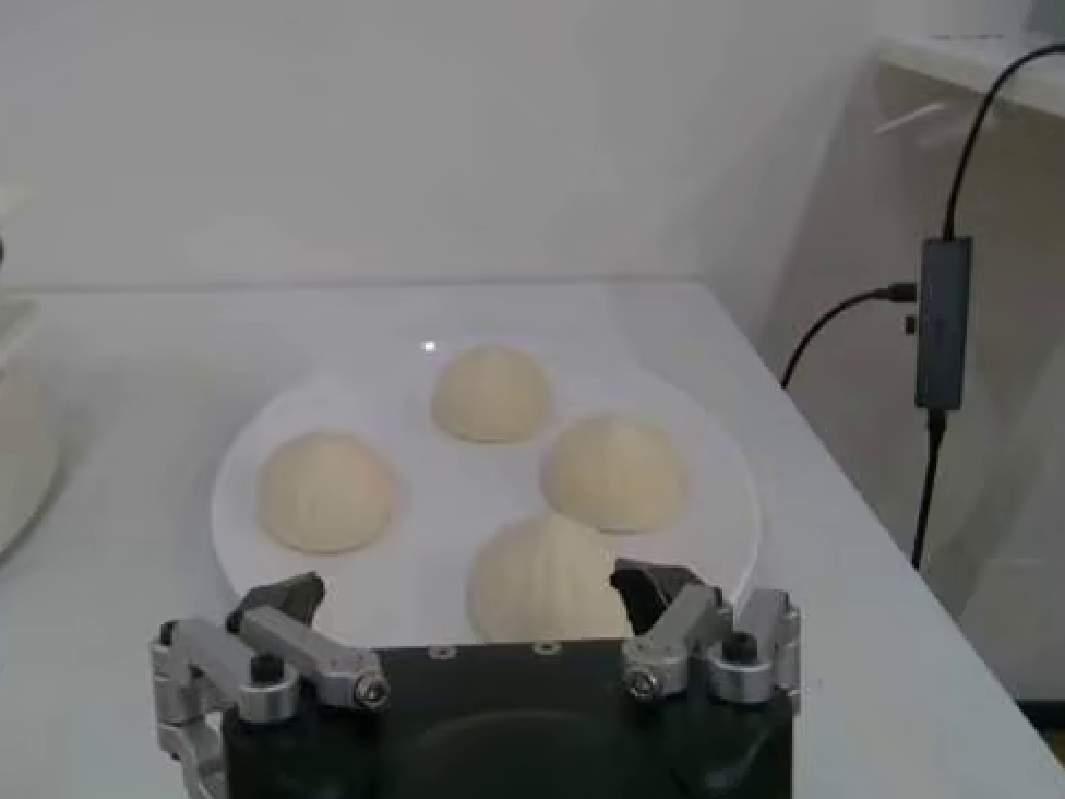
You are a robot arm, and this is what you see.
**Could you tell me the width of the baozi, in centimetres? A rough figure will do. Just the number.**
8

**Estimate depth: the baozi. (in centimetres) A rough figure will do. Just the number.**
43

